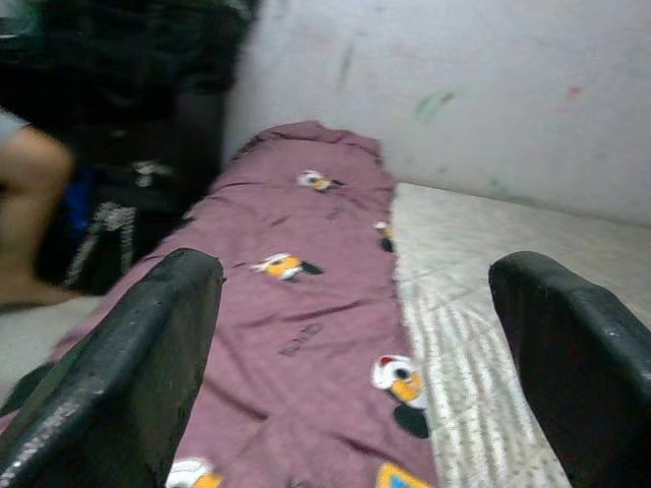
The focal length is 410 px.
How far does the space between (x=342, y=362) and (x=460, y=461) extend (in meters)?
0.188

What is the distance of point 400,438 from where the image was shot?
48.5cm

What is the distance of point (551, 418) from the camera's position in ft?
0.257

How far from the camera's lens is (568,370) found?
72 millimetres

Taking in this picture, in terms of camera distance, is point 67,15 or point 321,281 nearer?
point 321,281

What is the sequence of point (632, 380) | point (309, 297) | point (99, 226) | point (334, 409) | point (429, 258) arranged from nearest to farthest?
1. point (632, 380)
2. point (334, 409)
3. point (309, 297)
4. point (429, 258)
5. point (99, 226)

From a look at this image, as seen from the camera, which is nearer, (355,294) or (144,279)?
(144,279)

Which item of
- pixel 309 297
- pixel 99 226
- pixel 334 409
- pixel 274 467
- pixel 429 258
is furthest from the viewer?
pixel 99 226

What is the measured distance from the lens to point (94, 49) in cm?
100.4

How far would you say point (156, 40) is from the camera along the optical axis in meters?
0.980

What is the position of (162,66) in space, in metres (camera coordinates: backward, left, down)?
(-1.001, 0.398, -0.418)

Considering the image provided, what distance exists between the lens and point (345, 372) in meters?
0.569

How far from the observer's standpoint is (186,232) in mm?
867

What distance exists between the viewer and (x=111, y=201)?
1.150m

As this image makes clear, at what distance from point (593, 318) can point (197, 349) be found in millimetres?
74

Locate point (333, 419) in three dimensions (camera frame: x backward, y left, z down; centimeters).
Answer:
(-48.6, -0.8, 21.2)

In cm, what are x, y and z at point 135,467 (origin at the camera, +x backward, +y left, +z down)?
(-6.1, 2.8, 3.4)

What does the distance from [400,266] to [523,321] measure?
827 millimetres

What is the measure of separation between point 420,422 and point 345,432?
4.43 inches

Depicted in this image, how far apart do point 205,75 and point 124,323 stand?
3.679ft

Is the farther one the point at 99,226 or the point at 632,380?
the point at 99,226

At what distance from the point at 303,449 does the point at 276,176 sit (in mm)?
854

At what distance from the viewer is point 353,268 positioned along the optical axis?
0.821 metres
